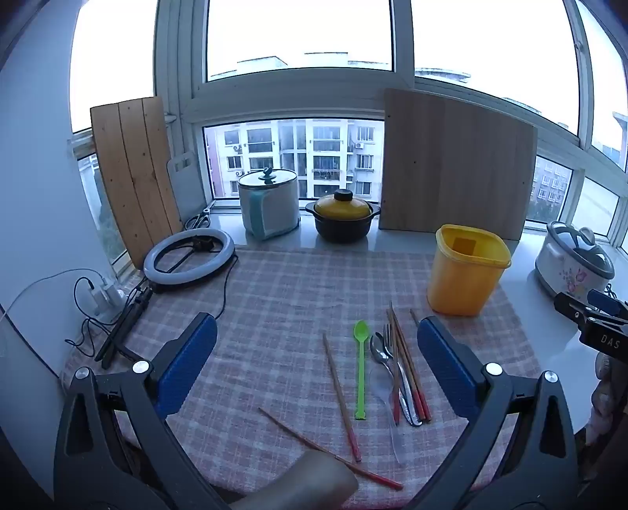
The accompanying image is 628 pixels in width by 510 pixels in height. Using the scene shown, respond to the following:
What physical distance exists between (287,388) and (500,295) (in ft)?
1.722

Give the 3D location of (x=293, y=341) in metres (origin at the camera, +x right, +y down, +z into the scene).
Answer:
(-0.036, 0.151, 0.379)

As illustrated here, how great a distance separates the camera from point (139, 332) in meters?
0.347

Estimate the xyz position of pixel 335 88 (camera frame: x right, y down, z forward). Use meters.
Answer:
(0.058, -0.449, 0.565)

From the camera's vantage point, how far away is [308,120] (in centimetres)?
68.5

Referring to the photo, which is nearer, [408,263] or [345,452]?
[345,452]

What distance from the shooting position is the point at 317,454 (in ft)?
0.705

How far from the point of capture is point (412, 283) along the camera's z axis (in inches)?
19.98

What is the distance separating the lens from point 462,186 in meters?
0.611

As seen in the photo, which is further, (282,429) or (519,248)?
(519,248)

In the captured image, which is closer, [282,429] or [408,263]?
[282,429]

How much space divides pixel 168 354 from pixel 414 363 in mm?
370

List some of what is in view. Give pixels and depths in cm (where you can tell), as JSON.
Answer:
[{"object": "white pot", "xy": [271, 208], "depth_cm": 60.3}, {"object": "yellow-lidded casserole", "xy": [344, 216], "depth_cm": 60.7}, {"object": "checked cloth", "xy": [275, 306], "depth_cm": 44.5}, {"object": "ring light", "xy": [188, 255]}, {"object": "green plastic spoon", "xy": [360, 369], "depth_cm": 32.8}, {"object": "empty yellow tub", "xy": [467, 271], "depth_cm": 34.9}]

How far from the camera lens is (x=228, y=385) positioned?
295mm

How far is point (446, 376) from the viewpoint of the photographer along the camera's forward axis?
0.075m

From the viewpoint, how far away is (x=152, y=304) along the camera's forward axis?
410 millimetres

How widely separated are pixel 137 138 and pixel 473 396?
0.685m

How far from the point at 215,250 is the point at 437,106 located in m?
0.722
